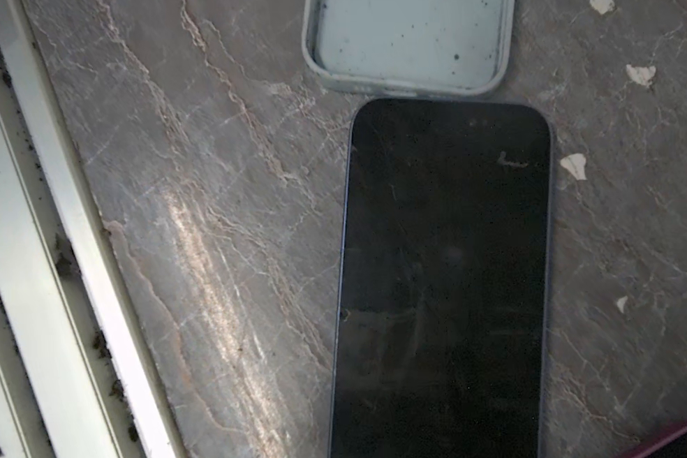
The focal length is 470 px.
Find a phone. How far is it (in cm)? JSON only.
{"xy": [445, 254], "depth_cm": 16.6}
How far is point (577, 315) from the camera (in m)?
0.172
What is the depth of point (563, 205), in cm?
17.5
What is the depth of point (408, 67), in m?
0.178
